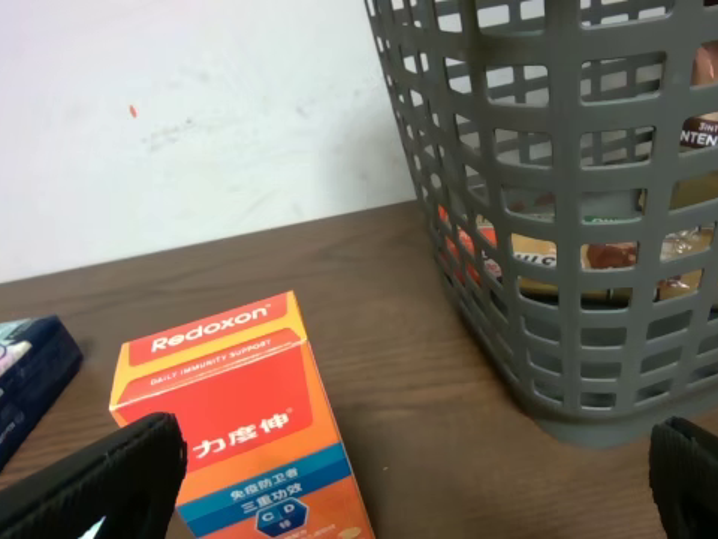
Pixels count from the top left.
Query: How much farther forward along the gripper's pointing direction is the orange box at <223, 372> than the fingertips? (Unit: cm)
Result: 6.4 centimetres
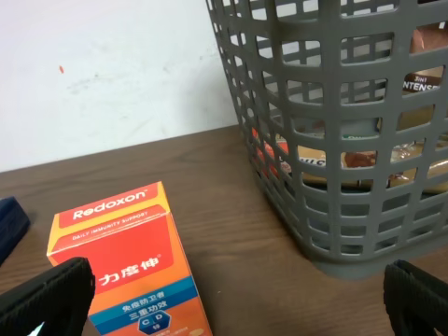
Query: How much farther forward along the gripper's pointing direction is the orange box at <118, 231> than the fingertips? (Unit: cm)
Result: 6.4 centimetres
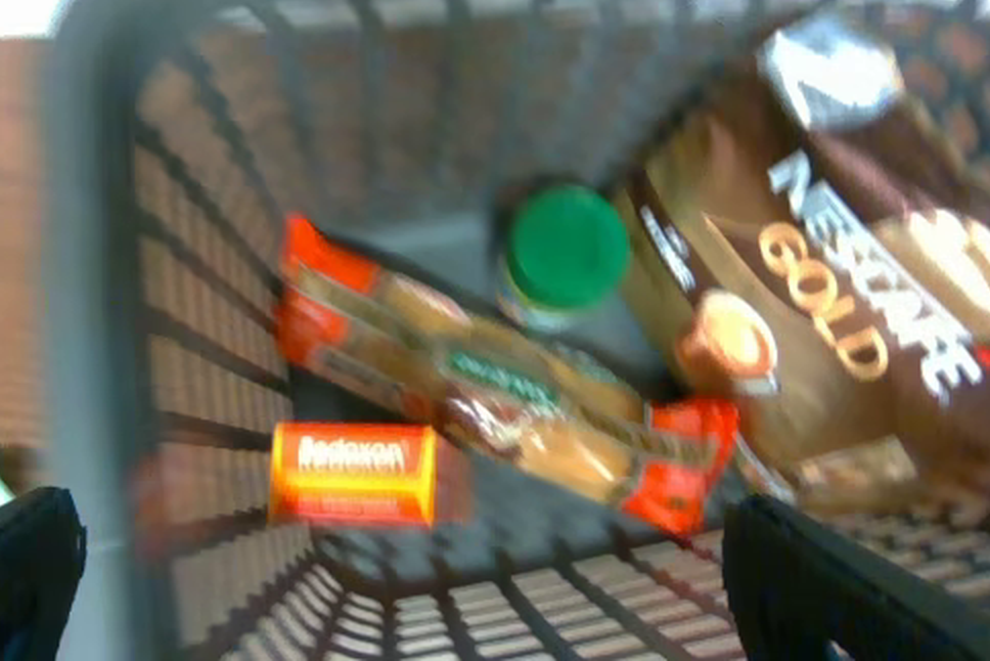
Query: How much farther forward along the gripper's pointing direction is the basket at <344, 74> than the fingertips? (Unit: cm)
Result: 23.2 centimetres
